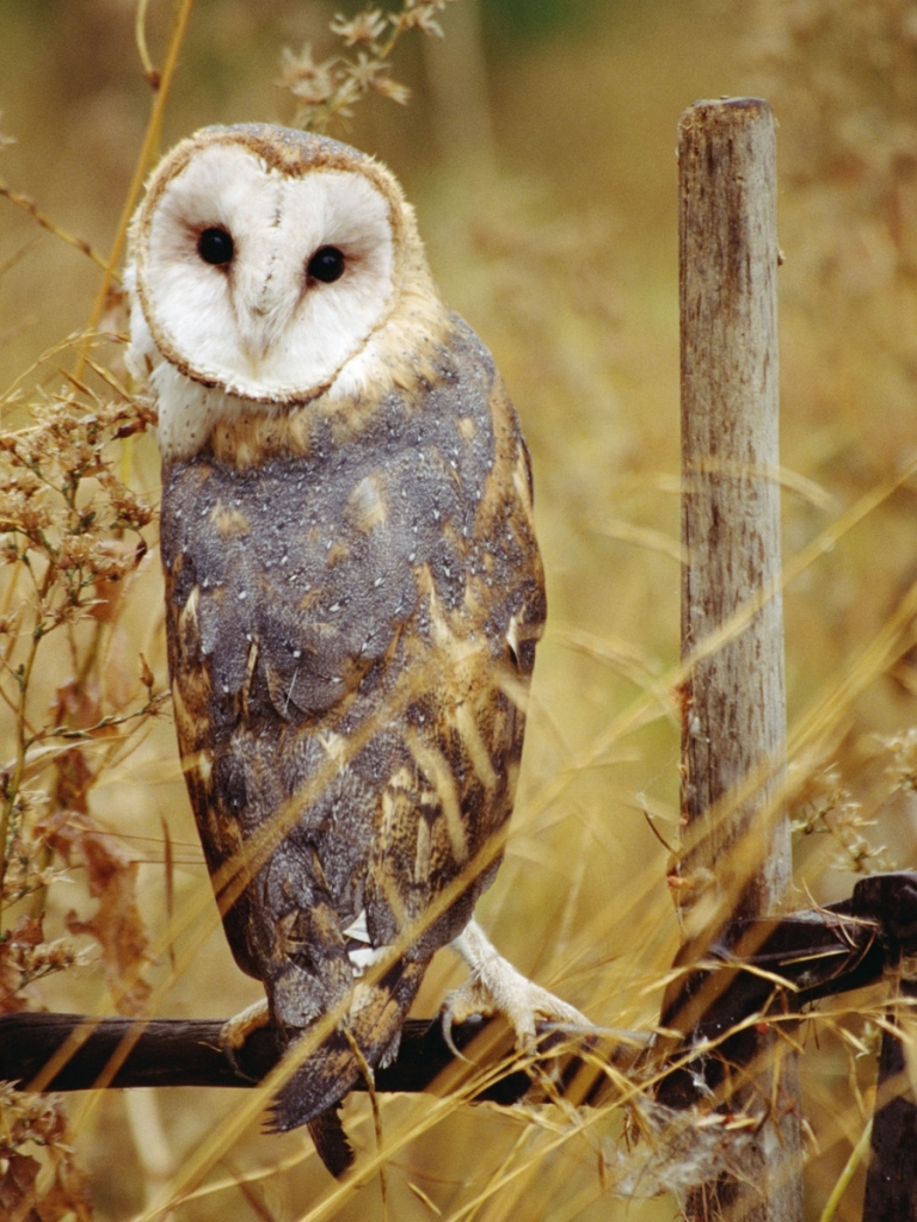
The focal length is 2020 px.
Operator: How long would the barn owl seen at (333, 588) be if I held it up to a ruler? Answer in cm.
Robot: About 33.0 cm, I think.
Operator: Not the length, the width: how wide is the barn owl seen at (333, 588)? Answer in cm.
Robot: Just about 11.8 cm.
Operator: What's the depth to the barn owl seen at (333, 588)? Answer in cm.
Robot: Roughly 64.1 cm.
